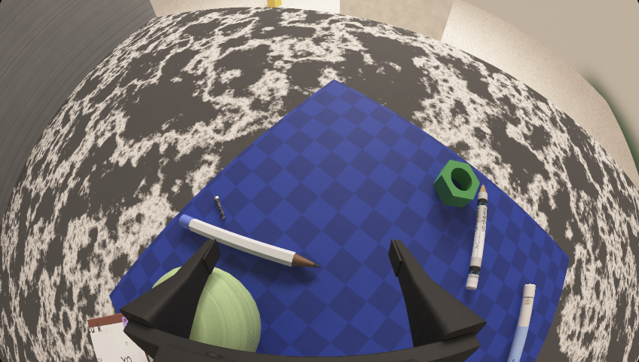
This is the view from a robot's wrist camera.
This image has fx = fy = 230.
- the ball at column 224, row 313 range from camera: 0.083 m
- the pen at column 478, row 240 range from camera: 0.139 m
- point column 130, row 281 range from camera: 0.133 m
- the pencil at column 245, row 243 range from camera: 0.143 m
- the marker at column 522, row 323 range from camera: 0.102 m
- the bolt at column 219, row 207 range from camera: 0.161 m
